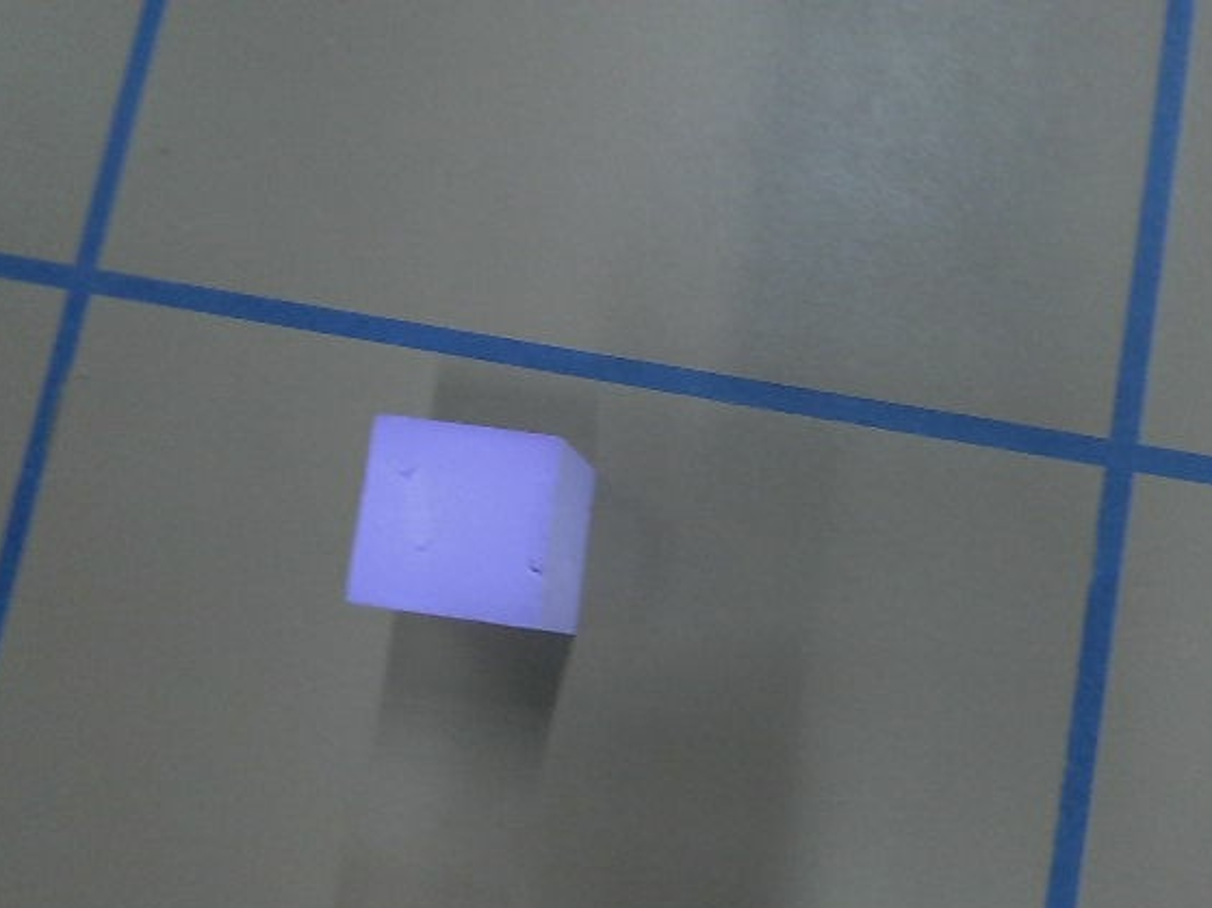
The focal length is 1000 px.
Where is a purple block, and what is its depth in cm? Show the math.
Location: (475, 510)
Edge pixels: (460, 616), (486, 427)
Size in the image = √((486 - 460)² + (616 - 427)²) = 191 px
Actual size ≈ 5.9 cm
Distance = focal length · actual size / size in the image = 1000 · 5.9 / 191 = 30.9 cm
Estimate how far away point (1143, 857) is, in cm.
33.7
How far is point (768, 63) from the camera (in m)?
0.386
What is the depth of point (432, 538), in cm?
31.1
